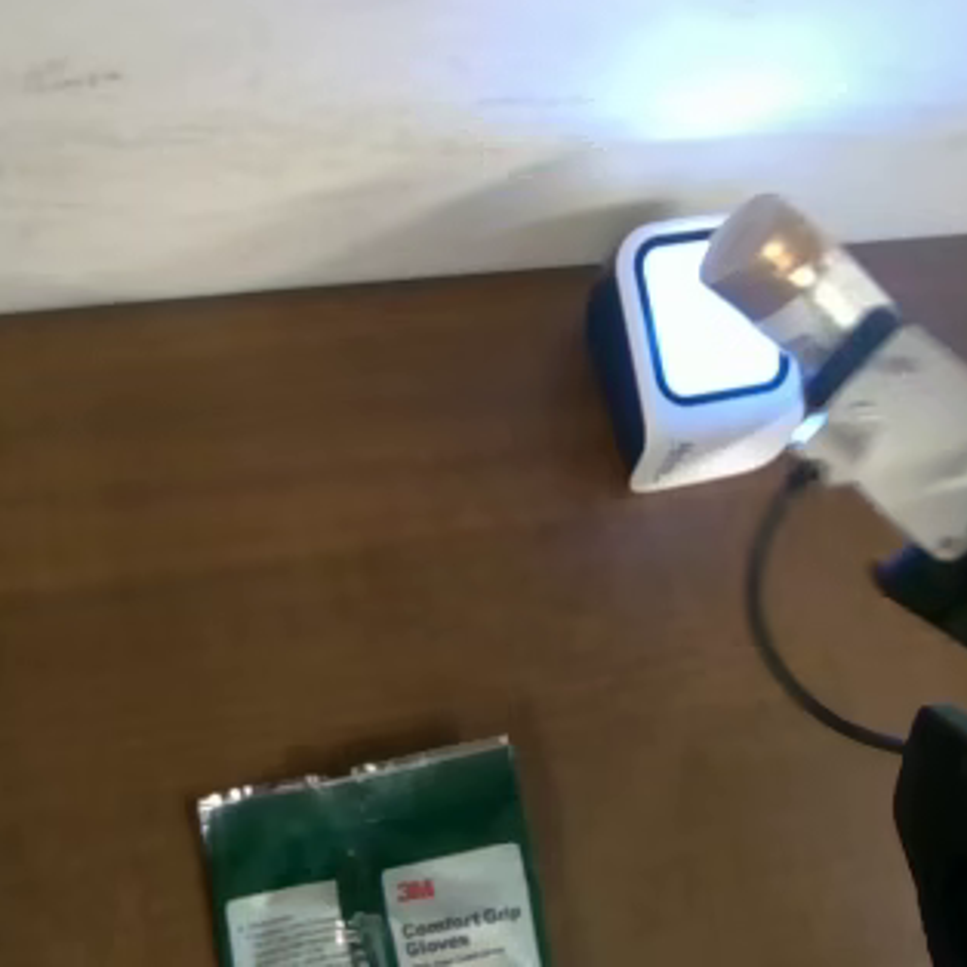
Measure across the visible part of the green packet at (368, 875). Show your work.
Physical size ≈ 14.0 cm
Edge pixels: (213, 900), (530, 850)
Size in pixels = sqrt((530 - 213)^2 + (900 - 850)^2) = 321 px
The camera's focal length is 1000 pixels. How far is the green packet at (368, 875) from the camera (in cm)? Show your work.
Depth = focal length * physical size / size in pixels = 1000 * 14.0 / 321 = 43.6 cm
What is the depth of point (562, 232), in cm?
55.9
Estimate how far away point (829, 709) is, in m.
0.505
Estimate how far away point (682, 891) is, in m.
0.461
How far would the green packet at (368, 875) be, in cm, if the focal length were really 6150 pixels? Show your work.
Depth = focal length * physical size / size in pixels = 6150 * 14.0 / 321 = 268.2 cm
